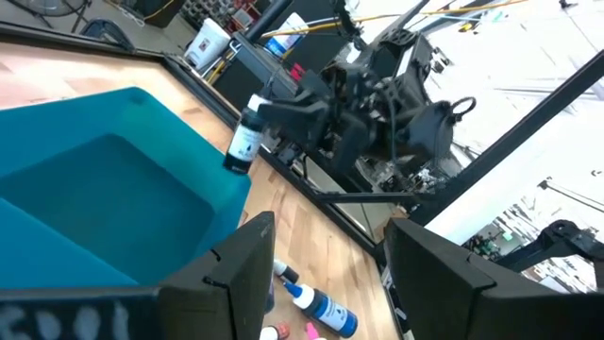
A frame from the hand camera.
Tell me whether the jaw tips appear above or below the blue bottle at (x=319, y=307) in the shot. Above.
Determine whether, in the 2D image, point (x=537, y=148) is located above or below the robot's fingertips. Above.
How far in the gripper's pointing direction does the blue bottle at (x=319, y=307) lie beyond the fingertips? 18.5 centimeters.
